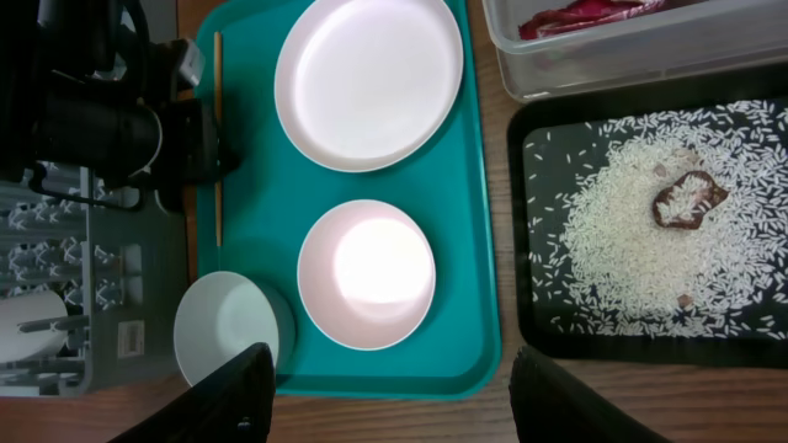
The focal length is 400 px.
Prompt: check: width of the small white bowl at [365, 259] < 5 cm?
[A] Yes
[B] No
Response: B

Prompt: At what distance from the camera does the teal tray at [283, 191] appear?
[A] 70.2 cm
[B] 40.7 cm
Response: B

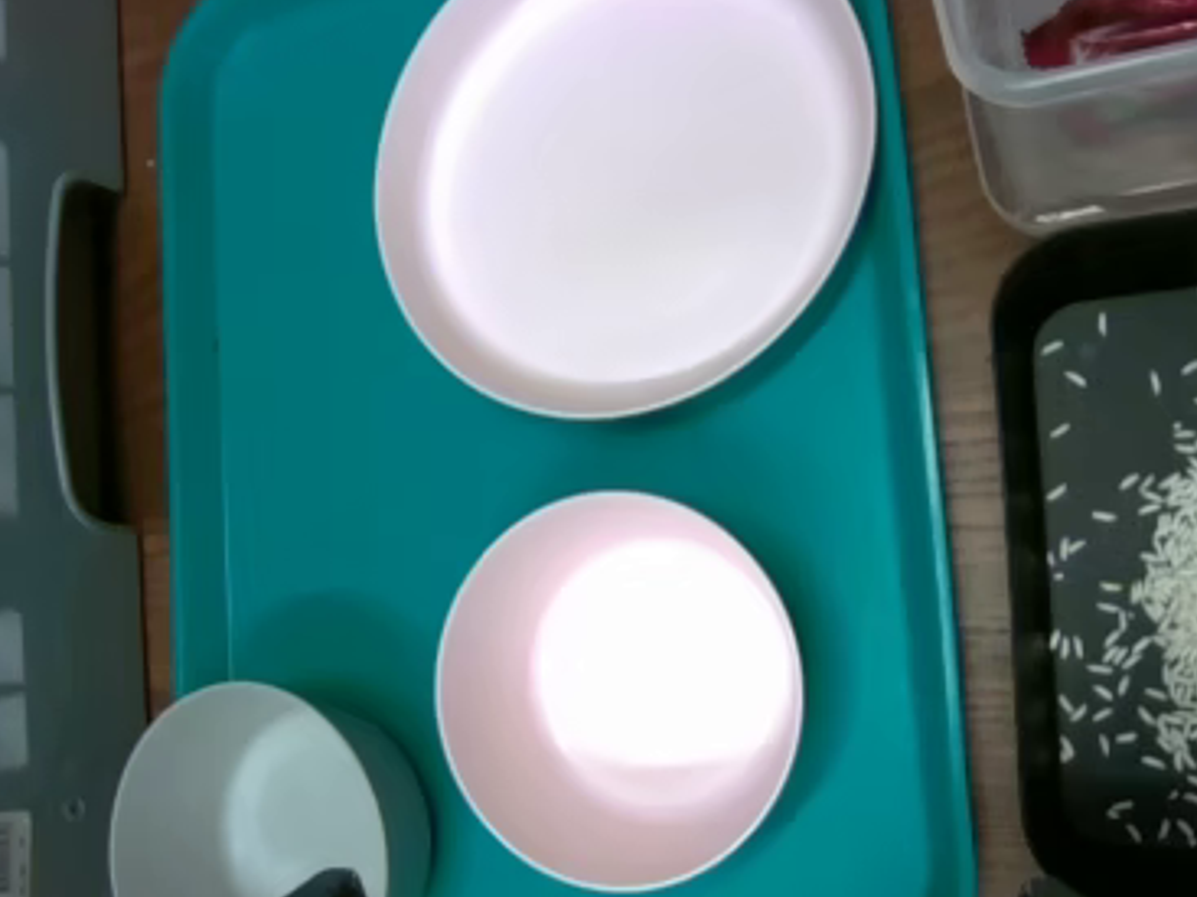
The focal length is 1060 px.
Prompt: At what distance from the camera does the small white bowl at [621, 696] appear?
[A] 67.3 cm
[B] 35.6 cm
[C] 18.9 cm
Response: B

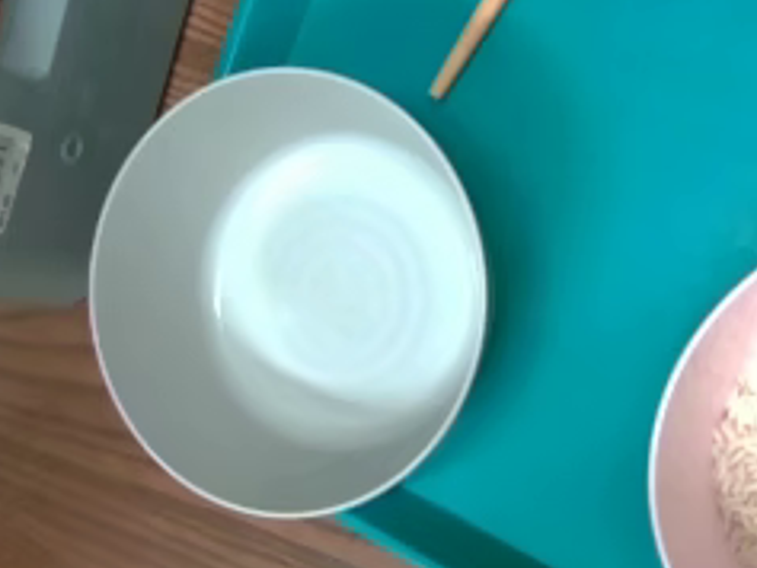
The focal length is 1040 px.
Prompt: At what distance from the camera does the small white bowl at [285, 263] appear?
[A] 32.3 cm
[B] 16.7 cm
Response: A

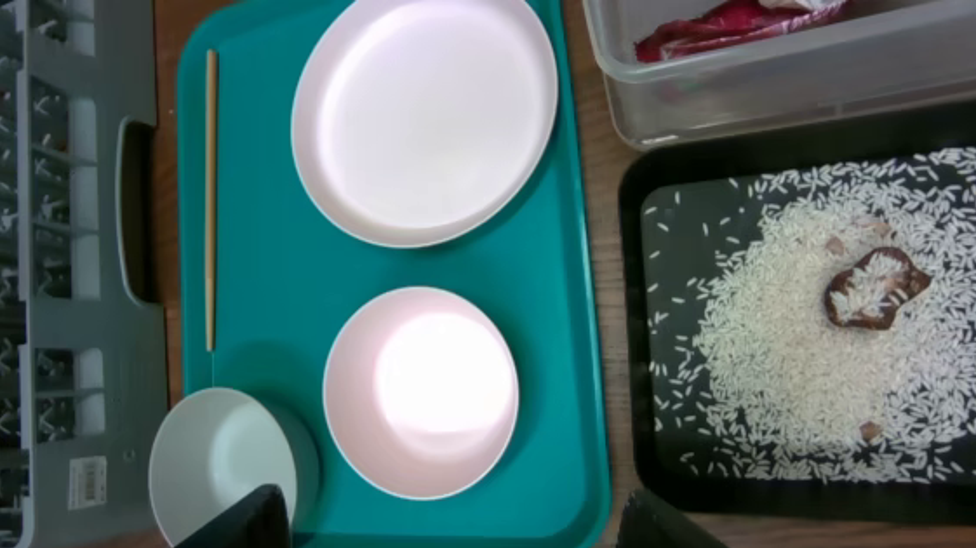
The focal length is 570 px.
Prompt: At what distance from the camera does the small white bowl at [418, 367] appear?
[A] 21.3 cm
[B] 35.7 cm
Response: B

